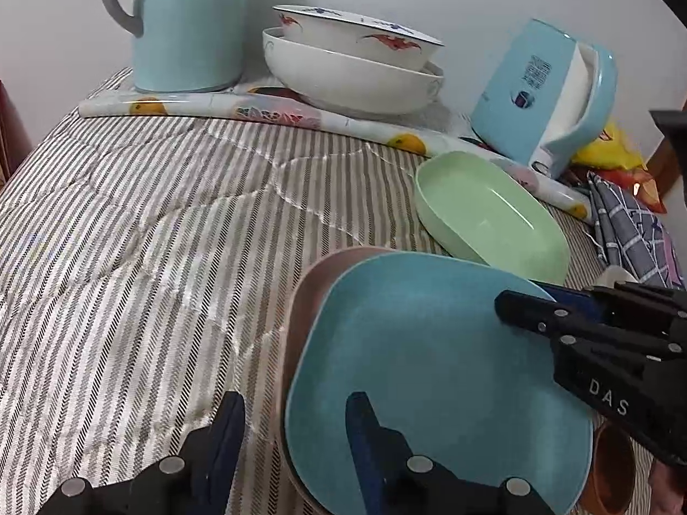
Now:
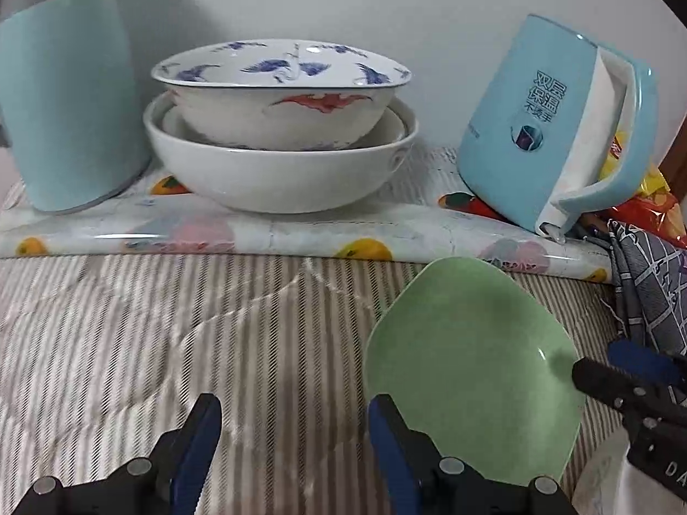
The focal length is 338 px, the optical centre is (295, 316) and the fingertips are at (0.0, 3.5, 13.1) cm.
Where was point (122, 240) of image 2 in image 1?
[235, 105]
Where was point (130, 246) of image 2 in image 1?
[241, 110]
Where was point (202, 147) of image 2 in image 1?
[313, 48]
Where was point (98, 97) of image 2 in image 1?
[224, 16]
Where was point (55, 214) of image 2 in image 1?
[162, 92]
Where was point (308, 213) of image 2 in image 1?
[372, 114]
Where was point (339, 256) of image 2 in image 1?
[389, 144]
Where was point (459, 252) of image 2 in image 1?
[472, 153]
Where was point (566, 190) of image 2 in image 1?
[551, 137]
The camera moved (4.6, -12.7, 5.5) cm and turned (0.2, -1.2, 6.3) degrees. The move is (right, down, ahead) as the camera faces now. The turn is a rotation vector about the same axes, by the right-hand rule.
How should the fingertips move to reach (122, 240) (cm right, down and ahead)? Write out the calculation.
Same point in image 1: (235, 105)
Lens distortion: too large to triangulate
Estimated depth ≈ 19.9 cm
Right of the camera ≈ -11.4 cm
Down from the camera ≈ -5.0 cm
Offset = (right, down, depth) − fingertips = (-11.4, -5.0, 19.9) − (0.0, 3.5, 13.1) = (-11.4, -8.5, 6.8) cm
Would closing now pinch that exact spot? no
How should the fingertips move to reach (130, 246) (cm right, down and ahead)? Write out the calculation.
Same point in image 1: (241, 110)
Lens distortion: too large to triangulate
Estimated depth ≈ 20.1 cm
Right of the camera ≈ -10.9 cm
Down from the camera ≈ -4.7 cm
Offset = (right, down, depth) − fingertips = (-10.9, -4.7, 20.1) − (0.0, 3.5, 13.1) = (-10.9, -8.2, 7.0) cm
Would closing now pinch that exact spot? no
